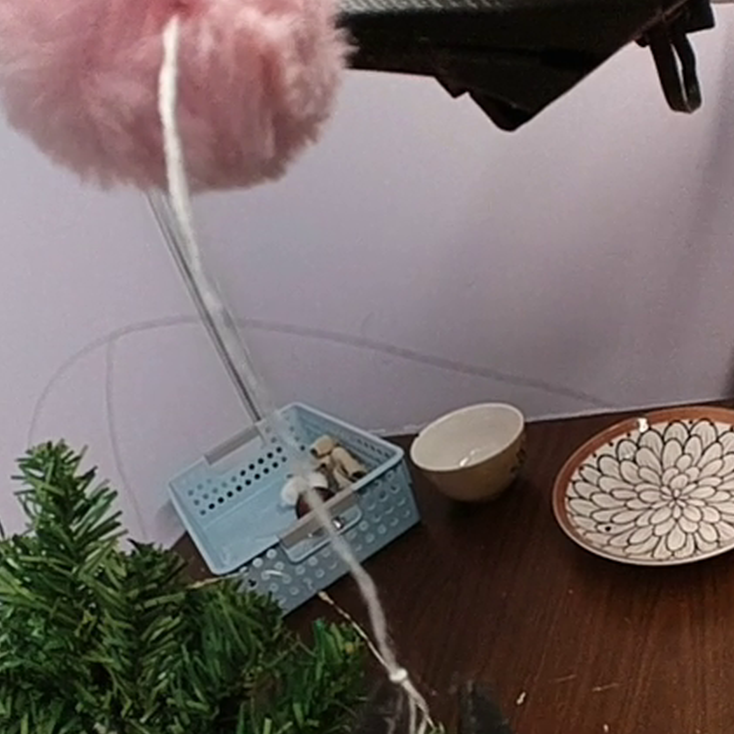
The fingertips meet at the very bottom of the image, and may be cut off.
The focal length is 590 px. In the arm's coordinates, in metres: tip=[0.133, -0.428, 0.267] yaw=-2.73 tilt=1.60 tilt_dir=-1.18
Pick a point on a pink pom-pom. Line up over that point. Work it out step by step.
Pink pom-pom: at (68, 47)
Going straight down, the gripper lands at: (432, 706)
Error right in the picture ≈ -0.006 m
Error up in the picture ≈ -0.005 m, after correcting for the viewing angle (in raw pixels, the point is above the landing spot)
Picture right, in the arm's axes = (cos(yaw), sin(yaw)) = (cos(-2.73), sin(-2.73)) = (-0.916, -0.400)
Picture up, in the arm's axes = (-sin(yaw), cos(yaw)) = (0.400, -0.916)
Move = error right × picture right + error up × picture up = -0.006 × (-0.916, -0.400) + (-0.005) × (0.400, -0.916) = (0.003, 0.007) m
New position = tip + move = (0.133, -0.428) + (0.003, 0.007) = (0.136, -0.421) m
Distance to move = √(0.003² + 0.007²) = 0.008 m
Lined up before moving (within 0.02 m)? 0.008 < 0.02, so yes
